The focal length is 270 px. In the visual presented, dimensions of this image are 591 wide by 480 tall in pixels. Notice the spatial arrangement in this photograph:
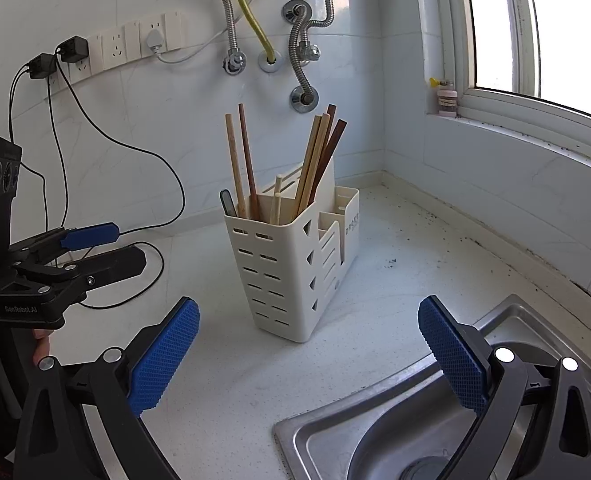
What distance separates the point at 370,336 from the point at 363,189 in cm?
46.4

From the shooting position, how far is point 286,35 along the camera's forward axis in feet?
1.498

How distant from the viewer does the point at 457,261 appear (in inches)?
16.06

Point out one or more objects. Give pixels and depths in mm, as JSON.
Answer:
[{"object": "steel sink", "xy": [354, 414], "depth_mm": 237}, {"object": "cream slotted utensil holder", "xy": [283, 272], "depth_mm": 260}, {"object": "small jar", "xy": [446, 98], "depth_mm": 443}, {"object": "dark grey handle", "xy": [229, 202], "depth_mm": 266}]

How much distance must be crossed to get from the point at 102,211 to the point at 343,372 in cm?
58.9

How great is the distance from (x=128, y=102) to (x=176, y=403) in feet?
1.745

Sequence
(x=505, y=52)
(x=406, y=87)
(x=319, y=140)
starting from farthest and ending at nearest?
1. (x=406, y=87)
2. (x=505, y=52)
3. (x=319, y=140)

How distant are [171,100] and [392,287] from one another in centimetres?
53.2

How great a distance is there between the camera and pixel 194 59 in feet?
1.405

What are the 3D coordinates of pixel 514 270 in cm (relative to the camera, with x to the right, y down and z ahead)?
(37.4, 6.0, 35.6)

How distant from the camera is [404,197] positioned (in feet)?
2.069

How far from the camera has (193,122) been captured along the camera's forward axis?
1.633 feet

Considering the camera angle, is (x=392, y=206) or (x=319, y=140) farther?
(x=392, y=206)

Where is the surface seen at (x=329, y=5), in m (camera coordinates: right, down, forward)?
(0.062, -0.464, 0.392)

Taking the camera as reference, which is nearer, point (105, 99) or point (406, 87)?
point (105, 99)

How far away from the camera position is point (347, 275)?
422mm

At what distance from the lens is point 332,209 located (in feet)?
1.360

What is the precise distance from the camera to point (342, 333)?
32.8cm
